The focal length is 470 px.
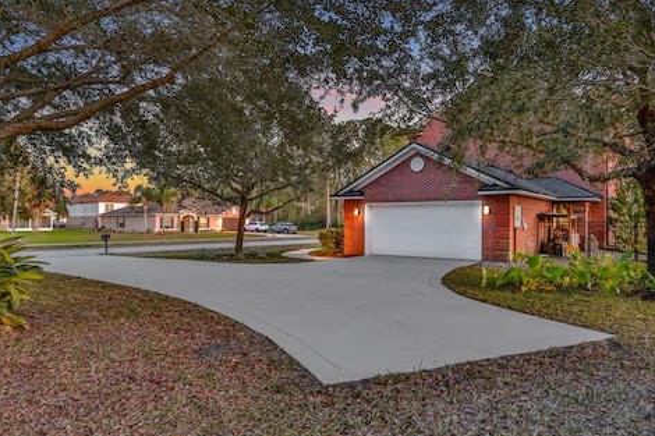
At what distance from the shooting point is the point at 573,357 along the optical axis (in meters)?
5.09

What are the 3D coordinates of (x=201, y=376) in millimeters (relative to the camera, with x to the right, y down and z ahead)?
(-1191, 1496, 4406)

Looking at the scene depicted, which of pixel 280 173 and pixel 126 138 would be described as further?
pixel 280 173

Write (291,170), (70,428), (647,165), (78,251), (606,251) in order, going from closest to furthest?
(70,428)
(647,165)
(291,170)
(606,251)
(78,251)

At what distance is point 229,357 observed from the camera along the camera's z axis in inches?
198

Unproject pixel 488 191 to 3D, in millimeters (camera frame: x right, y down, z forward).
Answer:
(5060, -837, 14838)

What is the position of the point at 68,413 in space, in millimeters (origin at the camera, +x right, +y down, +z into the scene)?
(-1984, 1495, 3572)

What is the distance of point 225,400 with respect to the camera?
12.6ft

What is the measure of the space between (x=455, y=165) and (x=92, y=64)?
20.1ft

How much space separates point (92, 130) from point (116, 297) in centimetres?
338

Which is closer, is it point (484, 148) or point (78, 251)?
point (484, 148)

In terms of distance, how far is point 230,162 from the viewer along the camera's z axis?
10803 mm

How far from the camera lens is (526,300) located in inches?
333

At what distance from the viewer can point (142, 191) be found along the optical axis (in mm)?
47431

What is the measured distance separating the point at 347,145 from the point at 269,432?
20.3 feet

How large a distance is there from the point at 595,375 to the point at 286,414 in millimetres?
3020

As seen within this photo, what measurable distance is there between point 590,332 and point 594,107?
2.89m

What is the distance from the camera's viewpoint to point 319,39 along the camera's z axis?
617 centimetres

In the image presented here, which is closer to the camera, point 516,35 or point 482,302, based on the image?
point 516,35

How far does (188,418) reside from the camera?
3497mm

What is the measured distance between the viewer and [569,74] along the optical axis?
5.11m

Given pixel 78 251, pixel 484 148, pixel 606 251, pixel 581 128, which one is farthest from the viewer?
pixel 78 251

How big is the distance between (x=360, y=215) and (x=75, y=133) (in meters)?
10.9
